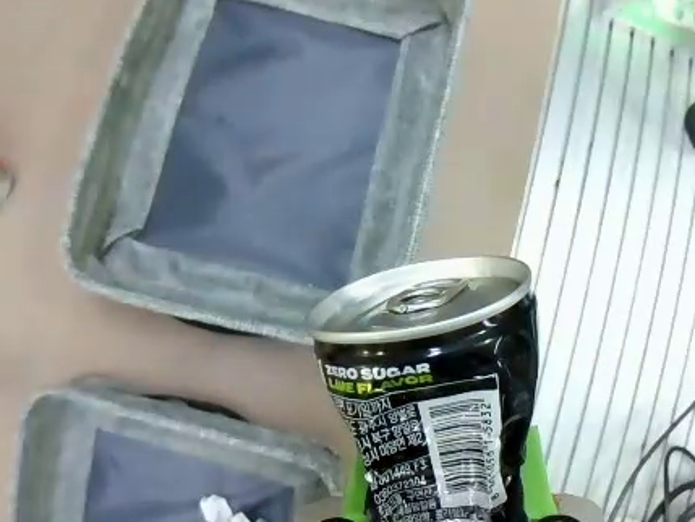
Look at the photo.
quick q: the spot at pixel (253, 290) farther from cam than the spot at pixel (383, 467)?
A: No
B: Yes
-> B: Yes
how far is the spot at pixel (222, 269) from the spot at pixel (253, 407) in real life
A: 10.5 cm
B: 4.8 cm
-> A: 10.5 cm
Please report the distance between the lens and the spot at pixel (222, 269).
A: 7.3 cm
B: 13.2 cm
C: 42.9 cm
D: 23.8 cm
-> C: 42.9 cm
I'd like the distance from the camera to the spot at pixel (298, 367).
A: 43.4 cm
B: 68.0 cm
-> A: 43.4 cm
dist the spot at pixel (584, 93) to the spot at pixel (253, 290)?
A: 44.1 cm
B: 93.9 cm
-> A: 44.1 cm
